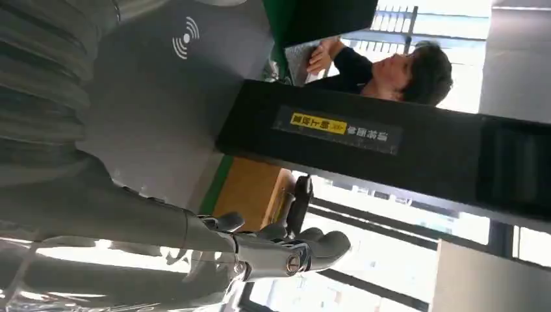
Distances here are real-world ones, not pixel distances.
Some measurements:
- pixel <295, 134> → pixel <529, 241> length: 120.8 in
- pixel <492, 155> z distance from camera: 15.4 in
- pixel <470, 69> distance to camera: 138.3 in
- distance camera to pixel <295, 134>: 18.8 in
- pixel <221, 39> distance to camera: 18.1 in
